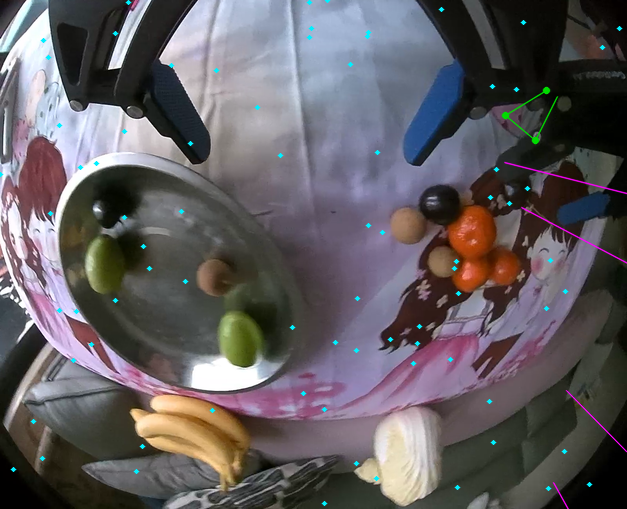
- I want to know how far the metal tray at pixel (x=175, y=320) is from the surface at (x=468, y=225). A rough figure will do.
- 10 inches
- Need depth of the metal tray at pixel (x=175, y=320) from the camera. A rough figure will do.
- 8 inches
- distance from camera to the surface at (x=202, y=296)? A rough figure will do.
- 7 inches
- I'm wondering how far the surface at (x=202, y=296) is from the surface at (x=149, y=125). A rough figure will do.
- 6 inches
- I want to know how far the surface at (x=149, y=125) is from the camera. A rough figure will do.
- 5 inches
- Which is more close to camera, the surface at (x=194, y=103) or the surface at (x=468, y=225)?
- the surface at (x=194, y=103)
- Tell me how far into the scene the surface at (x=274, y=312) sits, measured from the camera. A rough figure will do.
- 7 inches
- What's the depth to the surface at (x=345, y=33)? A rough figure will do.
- 4 inches
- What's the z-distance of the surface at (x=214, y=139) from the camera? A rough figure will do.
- 5 inches
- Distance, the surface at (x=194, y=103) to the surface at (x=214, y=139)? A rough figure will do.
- 1 inch
